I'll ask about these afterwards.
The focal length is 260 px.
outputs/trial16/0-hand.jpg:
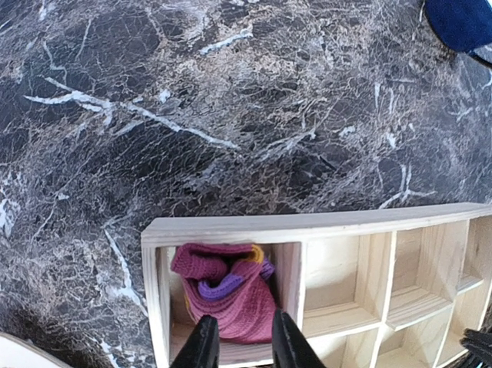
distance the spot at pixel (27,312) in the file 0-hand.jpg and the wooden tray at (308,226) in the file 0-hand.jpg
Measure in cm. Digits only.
22.6
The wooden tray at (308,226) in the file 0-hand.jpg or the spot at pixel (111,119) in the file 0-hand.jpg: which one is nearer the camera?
wooden tray at (308,226) in the file 0-hand.jpg
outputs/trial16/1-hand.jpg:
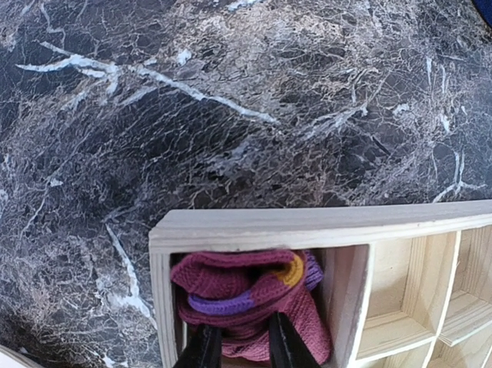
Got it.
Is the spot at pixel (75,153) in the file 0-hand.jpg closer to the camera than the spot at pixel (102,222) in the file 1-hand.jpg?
Nope
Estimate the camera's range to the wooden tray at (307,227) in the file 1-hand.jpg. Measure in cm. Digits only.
8.8
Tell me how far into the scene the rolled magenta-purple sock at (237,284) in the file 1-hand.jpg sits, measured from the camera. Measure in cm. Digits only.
8.5
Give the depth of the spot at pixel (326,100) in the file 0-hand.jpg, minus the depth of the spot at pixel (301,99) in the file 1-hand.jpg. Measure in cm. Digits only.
4.9
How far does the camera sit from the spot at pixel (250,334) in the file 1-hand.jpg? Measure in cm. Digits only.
8.7
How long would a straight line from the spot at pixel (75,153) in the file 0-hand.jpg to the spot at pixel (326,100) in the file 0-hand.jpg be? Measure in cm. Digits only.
18.6
